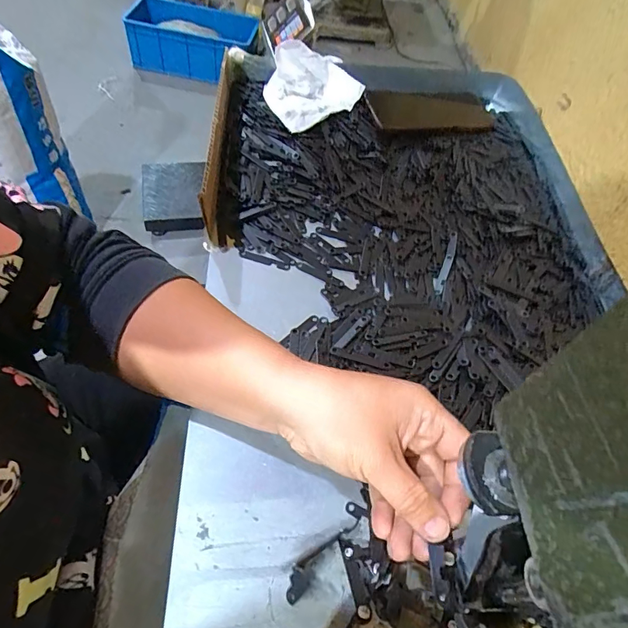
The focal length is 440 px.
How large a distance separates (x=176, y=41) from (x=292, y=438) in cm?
216.6

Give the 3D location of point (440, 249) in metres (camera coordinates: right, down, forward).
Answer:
(0.135, -0.068, 0.467)

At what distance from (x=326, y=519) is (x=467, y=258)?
0.973 ft

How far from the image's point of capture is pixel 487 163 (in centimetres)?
53.1

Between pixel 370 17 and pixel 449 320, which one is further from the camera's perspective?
pixel 370 17

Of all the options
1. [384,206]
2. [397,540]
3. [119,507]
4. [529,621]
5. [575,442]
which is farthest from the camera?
[384,206]

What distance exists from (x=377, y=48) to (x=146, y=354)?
262.4 cm

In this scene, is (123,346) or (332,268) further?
(332,268)

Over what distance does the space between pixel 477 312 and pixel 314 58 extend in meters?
0.365

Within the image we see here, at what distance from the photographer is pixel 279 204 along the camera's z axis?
475 millimetres

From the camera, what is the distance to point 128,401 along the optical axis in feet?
1.570

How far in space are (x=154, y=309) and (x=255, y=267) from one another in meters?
0.154

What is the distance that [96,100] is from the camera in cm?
188.3

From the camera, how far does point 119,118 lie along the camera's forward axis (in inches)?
73.15

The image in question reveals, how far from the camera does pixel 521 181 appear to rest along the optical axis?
0.527 meters

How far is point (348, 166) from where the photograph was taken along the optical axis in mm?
518

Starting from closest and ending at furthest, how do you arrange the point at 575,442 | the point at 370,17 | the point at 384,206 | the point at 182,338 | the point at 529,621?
the point at 575,442 < the point at 529,621 < the point at 182,338 < the point at 384,206 < the point at 370,17

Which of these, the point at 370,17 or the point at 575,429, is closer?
the point at 575,429

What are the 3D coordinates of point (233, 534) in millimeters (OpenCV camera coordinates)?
(-54, 149, 297)

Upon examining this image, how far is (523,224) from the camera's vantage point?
47.6 cm

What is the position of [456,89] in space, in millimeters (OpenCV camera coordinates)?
(206, -324, 635)

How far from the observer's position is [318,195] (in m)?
0.489

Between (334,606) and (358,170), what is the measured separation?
1.407 feet
